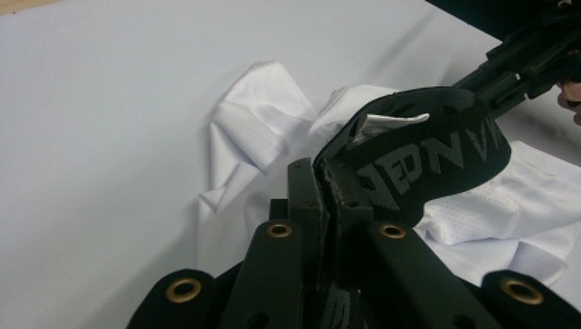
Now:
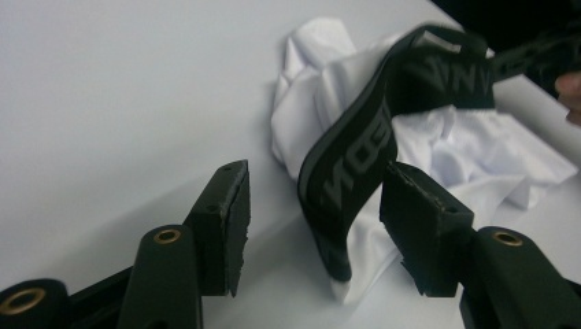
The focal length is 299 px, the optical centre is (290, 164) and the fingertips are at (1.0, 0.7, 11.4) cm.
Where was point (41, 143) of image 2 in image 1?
out of view
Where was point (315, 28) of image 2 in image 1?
[247, 87]
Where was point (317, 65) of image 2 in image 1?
[254, 159]
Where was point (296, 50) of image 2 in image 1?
[223, 137]
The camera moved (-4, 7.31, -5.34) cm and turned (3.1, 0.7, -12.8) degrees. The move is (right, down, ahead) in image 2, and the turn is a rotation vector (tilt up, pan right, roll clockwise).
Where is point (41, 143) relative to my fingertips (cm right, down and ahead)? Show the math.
Match in image 1: out of view, so can't triangulate
Depth: about 12.8 cm
Right of the camera = (x - centre x) * depth / focal length = (41 - 290) * 12.8 / 299 = -10.7 cm
Down from the camera = (y - centre y) * depth / focal length = (143 - 164) * 12.8 / 299 = -0.9 cm
From the fingertips = (right, down, depth) - fingertips = (-10.7, -0.9, 12.8) - (1.0, 0.7, 11.4) = (-11.7, -1.6, 1.4) cm
Between the fingers? no
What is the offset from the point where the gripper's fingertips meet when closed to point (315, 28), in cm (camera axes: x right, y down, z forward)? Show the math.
Match in image 1: (247, 87)
Lens distortion: small
With the camera's turn undone = (247, 87) rotated by (-3.1, -0.7, 12.8) degrees = (260, 96)
Disparity in y = 96 - 28 = 68 px
Pixels from centre = 96 - 164 = -68 px
Depth = (focal length * move down - pixels from centre * move ahead) / disparity = (299 * 7.31 - (-68) * (-5.34)) / 68 = (2185.69 - 363.12) / 68 = 1822.57 / 68 = 26.8 cm
Right of the camera: about 2.3 cm
Down from the camera: about -12.4 cm
From the fingertips = (right, down, depth) - fingertips = (2.3, -12.4, 26.8) - (1.0, 0.7, 11.4) = (1.3, -13.1, 15.4) cm
Between the fingers? no
